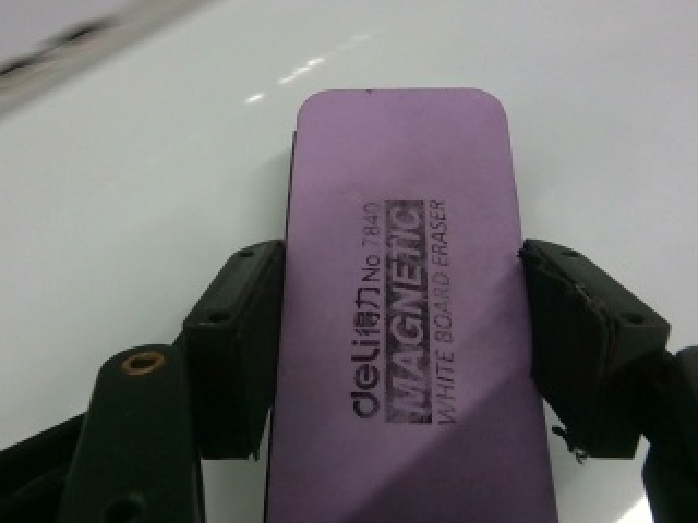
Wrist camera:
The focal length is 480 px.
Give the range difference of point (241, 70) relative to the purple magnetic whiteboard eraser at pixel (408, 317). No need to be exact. about 7 centimeters
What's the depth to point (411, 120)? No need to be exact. about 10 centimeters
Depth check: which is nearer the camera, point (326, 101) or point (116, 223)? point (326, 101)
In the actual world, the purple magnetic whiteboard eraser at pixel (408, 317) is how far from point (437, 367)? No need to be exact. about 1 centimeter
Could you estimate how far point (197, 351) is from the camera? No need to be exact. about 7 centimeters
